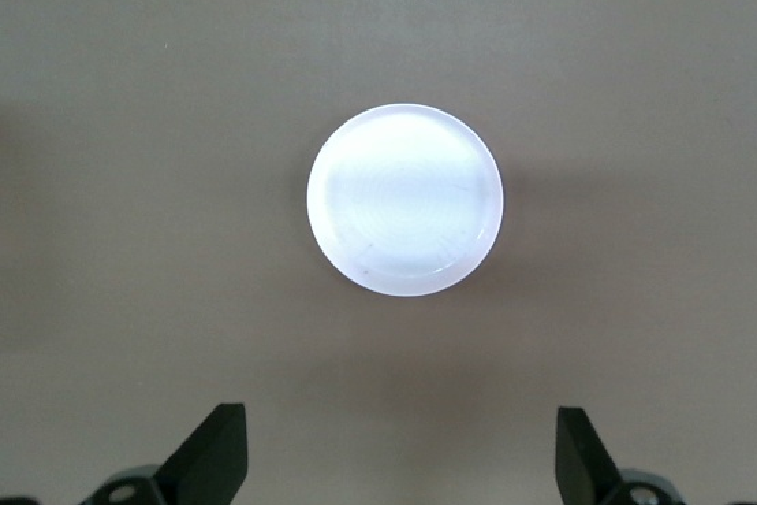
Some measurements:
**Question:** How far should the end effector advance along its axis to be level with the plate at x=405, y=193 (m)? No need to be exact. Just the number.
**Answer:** 0.36

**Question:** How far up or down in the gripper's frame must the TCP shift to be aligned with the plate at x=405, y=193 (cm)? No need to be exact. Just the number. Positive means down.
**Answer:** -5

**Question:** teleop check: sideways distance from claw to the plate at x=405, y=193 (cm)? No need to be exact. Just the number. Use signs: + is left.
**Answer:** 2

